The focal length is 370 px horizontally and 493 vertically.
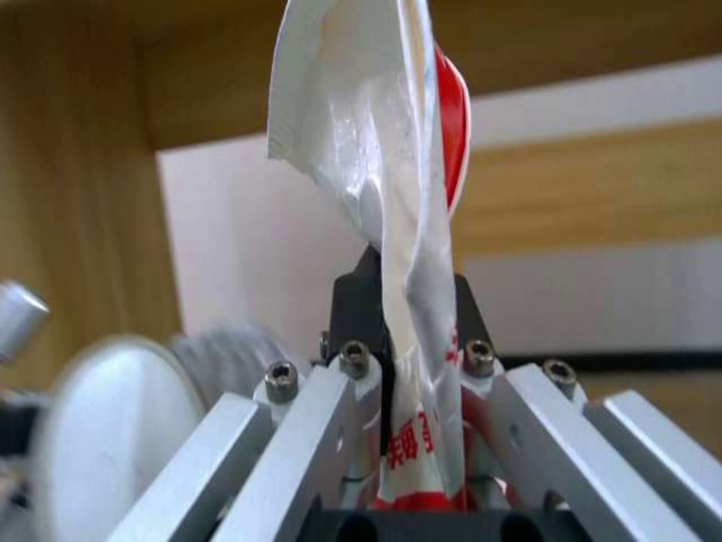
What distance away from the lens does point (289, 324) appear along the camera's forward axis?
1.140m

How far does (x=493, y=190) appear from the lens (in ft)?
1.271

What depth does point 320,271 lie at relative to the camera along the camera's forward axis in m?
1.091

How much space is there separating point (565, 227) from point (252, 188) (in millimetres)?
887

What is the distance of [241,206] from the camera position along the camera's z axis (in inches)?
42.92

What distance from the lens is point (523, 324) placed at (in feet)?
2.746

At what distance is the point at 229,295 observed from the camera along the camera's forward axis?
3.789 ft

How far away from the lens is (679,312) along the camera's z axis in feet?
2.561

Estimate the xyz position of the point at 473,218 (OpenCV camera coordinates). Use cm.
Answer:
(12.1, -4.0, 39.6)

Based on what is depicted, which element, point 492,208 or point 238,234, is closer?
point 492,208

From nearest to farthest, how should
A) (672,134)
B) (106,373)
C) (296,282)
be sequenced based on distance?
(106,373) → (672,134) → (296,282)

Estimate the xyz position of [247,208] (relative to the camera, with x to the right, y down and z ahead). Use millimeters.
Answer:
(-342, -134, 1089)

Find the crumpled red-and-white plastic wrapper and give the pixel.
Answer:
(412, 444)

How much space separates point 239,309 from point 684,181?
1.076 meters

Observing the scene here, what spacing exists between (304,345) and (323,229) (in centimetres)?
28.1

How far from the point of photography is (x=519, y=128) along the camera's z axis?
72.0 cm

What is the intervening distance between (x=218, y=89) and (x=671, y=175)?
0.595m

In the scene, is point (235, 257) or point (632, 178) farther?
point (235, 257)
